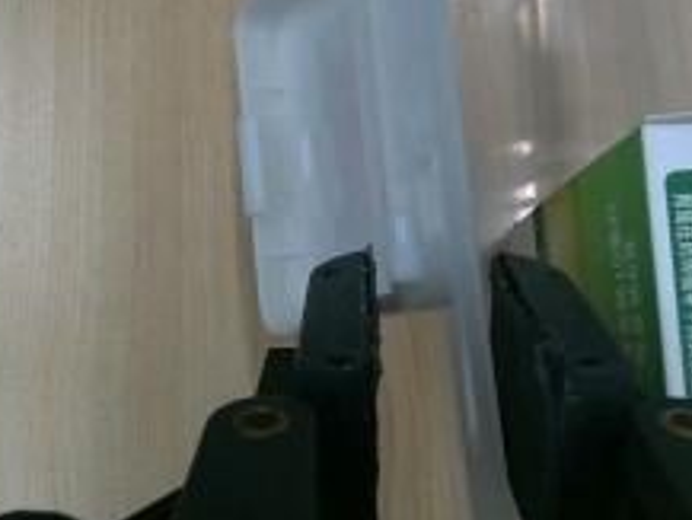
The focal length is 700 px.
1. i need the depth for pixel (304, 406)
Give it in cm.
Maybe 7.2 centimetres.
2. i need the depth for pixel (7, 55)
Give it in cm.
Maybe 20.2 centimetres.
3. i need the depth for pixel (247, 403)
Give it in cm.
Maybe 7.3 centimetres.
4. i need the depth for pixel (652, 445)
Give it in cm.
Maybe 6.4 centimetres.
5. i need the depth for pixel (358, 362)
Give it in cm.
Maybe 7.5 centimetres.
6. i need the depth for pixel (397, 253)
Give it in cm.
Maybe 8.2 centimetres.
